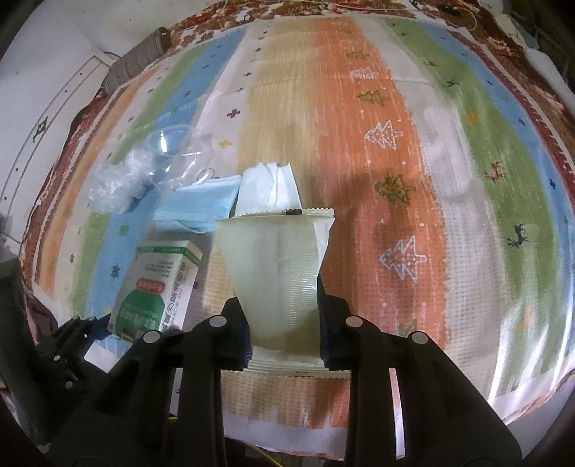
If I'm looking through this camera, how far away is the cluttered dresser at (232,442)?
Not visible

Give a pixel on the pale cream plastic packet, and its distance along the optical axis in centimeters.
(277,266), 9.2 centimetres

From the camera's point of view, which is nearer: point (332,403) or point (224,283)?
Point (332,403)

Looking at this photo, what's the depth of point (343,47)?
About 29.7 centimetres

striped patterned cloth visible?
Yes

